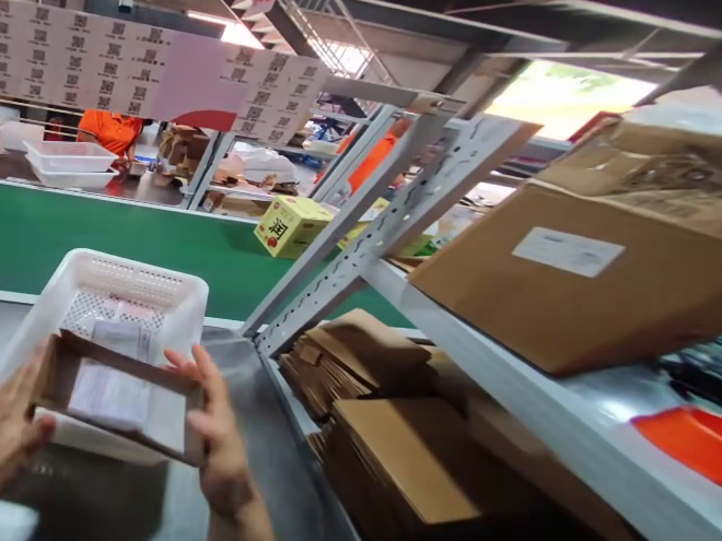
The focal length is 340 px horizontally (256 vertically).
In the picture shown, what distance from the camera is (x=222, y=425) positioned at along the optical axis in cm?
30.0

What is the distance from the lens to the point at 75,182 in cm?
124.2

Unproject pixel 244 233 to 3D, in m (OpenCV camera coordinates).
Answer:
(-0.414, -0.193, 1.586)

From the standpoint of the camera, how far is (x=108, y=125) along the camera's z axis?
1515 mm

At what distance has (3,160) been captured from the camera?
1.501 m

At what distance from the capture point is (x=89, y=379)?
54.5cm

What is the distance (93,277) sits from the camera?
2.068ft

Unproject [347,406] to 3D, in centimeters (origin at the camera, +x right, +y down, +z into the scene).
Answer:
(-2.6, 31.7, 77.4)

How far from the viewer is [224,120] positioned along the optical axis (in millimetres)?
506

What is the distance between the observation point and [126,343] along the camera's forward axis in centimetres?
61.1

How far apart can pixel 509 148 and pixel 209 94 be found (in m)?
0.449

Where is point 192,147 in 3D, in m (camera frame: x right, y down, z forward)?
(-0.867, -1.026, 2.058)

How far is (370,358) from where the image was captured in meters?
0.938
